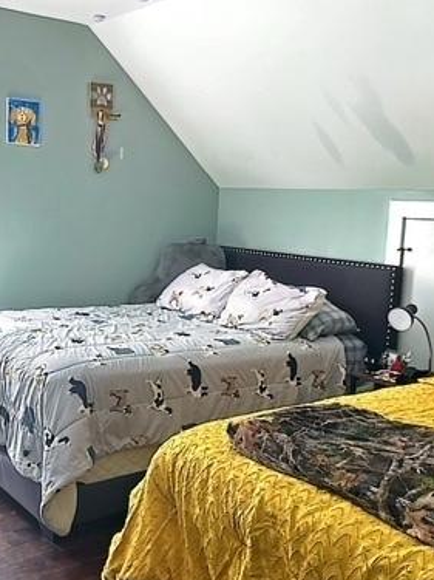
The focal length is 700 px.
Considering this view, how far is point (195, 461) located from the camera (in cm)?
198

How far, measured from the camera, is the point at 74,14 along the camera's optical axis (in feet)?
13.4

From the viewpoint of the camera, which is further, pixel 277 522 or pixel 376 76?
pixel 376 76

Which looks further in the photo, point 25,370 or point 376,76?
point 376,76

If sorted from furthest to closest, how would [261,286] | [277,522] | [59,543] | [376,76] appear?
[261,286]
[376,76]
[59,543]
[277,522]

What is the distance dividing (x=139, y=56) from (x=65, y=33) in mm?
476

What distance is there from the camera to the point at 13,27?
13.2ft

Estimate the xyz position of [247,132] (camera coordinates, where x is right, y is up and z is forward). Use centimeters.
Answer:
(19, 98, 437)

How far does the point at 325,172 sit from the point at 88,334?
1751 millimetres

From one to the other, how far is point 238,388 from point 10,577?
1312mm

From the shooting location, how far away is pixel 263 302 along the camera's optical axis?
12.9ft

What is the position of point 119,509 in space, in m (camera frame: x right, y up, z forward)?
(-0.41, -0.92, 2.90)

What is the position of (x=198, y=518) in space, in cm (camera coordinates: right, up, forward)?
(-5, -62, 191)

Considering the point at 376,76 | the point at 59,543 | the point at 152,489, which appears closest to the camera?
the point at 152,489

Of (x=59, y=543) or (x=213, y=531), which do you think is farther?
(x=59, y=543)

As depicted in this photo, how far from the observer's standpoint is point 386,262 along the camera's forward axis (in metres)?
3.97

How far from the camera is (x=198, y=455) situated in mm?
1992

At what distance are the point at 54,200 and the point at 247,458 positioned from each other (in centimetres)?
280

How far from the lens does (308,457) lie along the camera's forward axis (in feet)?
6.12

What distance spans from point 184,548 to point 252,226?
3129mm

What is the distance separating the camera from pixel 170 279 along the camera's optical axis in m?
4.73

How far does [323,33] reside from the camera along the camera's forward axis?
3.41 meters

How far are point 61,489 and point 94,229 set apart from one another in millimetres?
2215
